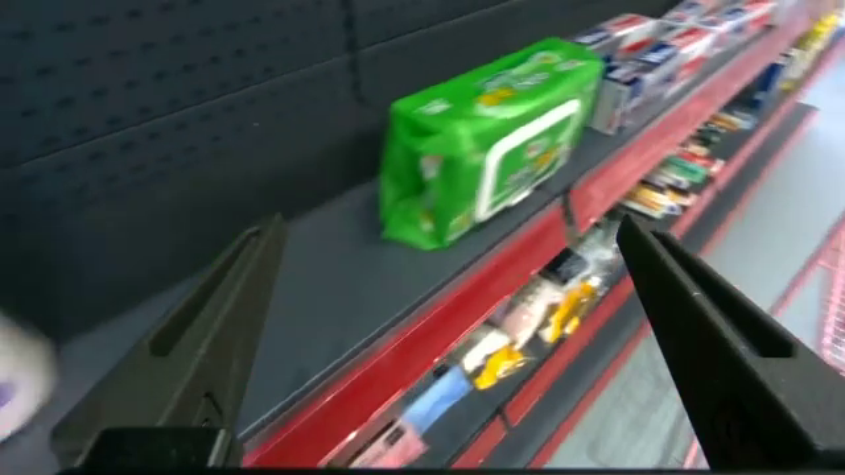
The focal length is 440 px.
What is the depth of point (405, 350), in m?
0.297
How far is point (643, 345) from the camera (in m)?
1.288
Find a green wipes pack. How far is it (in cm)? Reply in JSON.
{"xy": [489, 139], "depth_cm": 28.3}
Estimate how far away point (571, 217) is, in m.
0.390
